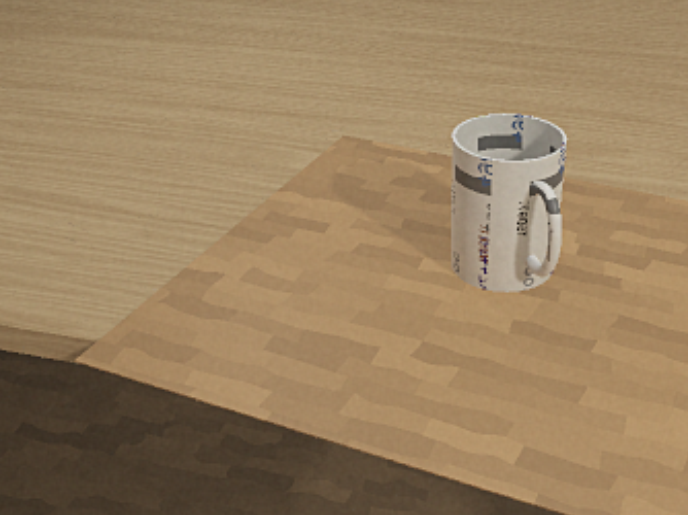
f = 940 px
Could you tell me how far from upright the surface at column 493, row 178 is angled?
0 degrees
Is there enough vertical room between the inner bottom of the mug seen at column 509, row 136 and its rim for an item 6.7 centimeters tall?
Yes
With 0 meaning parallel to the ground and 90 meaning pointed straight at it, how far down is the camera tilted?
32 degrees
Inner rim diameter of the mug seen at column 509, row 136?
8.3 centimeters
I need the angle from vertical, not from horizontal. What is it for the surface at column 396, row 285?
90 degrees
